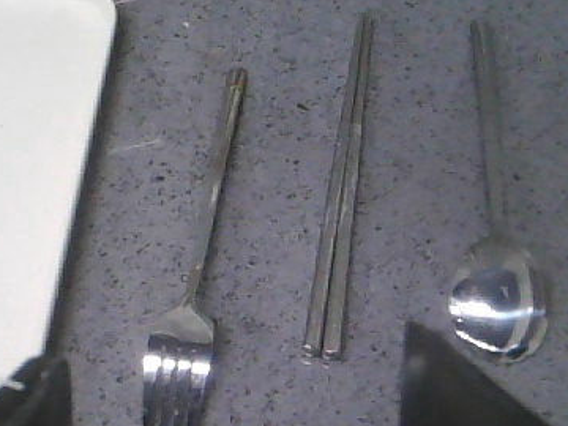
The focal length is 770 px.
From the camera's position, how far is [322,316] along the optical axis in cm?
30.5

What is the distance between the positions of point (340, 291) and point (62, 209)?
0.12 metres

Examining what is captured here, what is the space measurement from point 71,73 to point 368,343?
19.2 centimetres

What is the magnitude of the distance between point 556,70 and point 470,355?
6.30 inches

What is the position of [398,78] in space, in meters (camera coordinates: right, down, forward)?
(0.055, -0.065, 0.377)

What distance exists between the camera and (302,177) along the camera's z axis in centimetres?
34.2

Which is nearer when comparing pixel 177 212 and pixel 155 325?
pixel 155 325

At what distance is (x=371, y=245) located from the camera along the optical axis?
1.062ft

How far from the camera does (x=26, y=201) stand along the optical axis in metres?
0.33

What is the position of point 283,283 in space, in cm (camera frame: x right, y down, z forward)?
(0.0, 2.8, 31.3)

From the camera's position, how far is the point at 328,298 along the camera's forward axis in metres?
0.31

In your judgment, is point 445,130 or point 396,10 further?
point 396,10

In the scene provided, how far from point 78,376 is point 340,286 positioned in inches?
4.21

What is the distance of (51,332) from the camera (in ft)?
0.97

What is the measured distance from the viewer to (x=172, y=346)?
0.950 ft

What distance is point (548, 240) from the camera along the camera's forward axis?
12.92 inches

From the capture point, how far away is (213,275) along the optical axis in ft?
1.03

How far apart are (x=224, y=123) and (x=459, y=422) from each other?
27.6 cm

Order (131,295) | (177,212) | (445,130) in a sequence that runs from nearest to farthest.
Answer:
(131,295)
(177,212)
(445,130)

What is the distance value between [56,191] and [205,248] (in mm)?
73

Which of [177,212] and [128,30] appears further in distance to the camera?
[128,30]

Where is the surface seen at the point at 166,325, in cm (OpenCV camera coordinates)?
(-4.5, 4.3, 29.5)

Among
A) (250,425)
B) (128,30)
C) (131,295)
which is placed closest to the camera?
(250,425)
